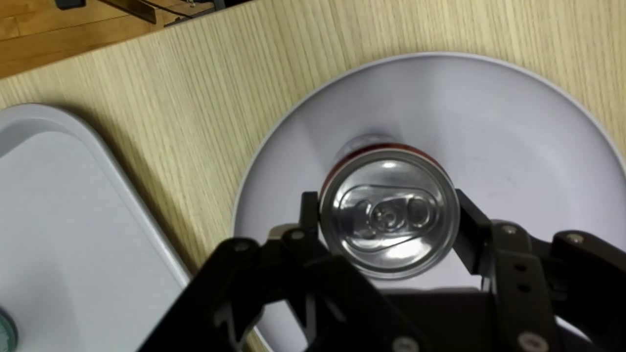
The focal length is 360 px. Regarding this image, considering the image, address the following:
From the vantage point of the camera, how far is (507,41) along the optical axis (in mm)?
223

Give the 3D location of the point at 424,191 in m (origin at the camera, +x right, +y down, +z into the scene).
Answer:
(0.044, 0.008, 0.145)

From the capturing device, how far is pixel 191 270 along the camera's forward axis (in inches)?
10.94

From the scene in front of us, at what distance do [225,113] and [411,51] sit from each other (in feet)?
0.43

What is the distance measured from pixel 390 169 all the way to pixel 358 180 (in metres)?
0.01

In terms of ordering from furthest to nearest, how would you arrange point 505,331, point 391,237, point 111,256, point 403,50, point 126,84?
point 111,256, point 126,84, point 403,50, point 391,237, point 505,331

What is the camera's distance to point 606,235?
0.761 feet

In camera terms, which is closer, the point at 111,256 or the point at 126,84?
the point at 126,84

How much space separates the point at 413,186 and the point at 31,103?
26.4 centimetres

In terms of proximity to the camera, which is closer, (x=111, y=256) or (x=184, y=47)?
(x=184, y=47)

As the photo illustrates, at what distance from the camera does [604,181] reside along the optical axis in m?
0.23

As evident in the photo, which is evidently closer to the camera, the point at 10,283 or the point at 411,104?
the point at 411,104

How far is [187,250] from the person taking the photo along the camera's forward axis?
27.5cm

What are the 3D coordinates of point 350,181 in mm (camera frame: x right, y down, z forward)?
(14, 4, 148)

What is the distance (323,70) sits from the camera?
0.24 metres

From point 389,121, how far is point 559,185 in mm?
118

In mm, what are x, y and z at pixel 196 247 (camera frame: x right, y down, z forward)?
(-92, 58, 274)

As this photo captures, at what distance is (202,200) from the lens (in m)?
0.27

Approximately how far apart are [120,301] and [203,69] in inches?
7.72

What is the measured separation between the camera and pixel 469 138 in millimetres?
235

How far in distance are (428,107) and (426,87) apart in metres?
0.01

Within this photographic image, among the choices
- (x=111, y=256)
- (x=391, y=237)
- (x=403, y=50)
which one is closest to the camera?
(x=391, y=237)

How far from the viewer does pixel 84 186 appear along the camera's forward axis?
0.27 m
